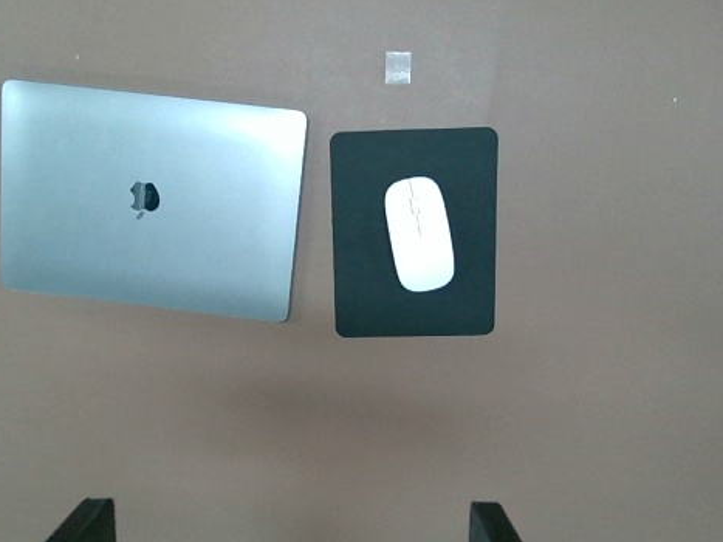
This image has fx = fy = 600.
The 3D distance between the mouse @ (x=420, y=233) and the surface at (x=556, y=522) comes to 14.0 inches.
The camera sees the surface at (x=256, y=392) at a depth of 24.9 inches.
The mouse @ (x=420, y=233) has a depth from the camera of 23.4 inches.
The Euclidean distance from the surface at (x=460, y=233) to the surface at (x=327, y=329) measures 6.6 inches.
